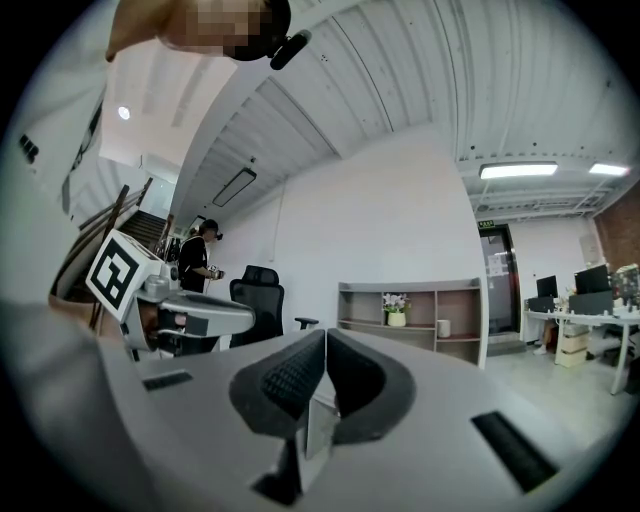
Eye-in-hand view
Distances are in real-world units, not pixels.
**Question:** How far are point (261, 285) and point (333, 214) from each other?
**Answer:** 0.96 m.

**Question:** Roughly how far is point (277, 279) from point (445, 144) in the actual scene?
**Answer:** 1.99 m.

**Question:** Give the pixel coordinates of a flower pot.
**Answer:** (397, 316)

